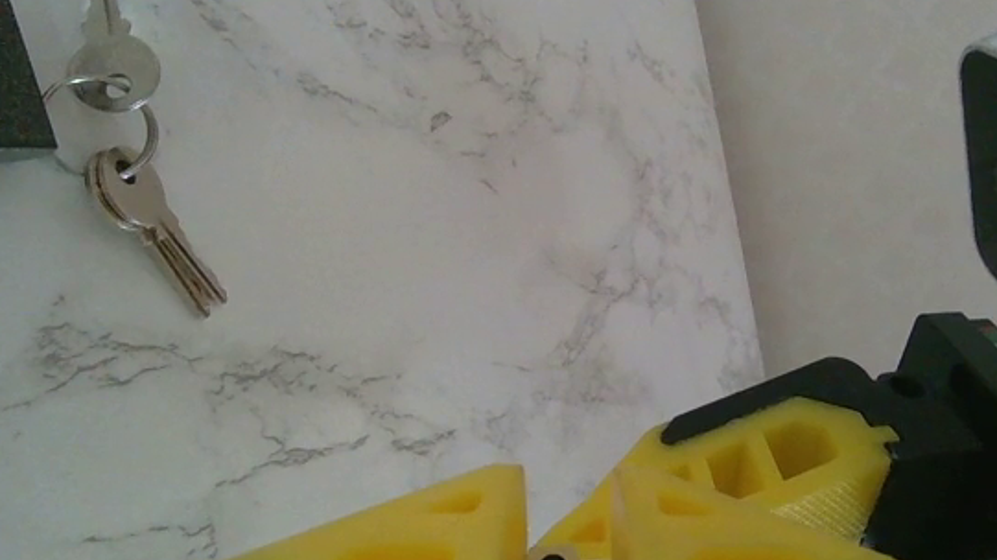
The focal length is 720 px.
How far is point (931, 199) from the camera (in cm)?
60.7
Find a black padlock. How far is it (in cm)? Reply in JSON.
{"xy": [15, 129], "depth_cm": 11.9}
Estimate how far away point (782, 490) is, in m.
0.115
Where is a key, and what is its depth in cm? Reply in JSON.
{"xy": [133, 203], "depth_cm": 14.4}
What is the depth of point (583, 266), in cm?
33.7
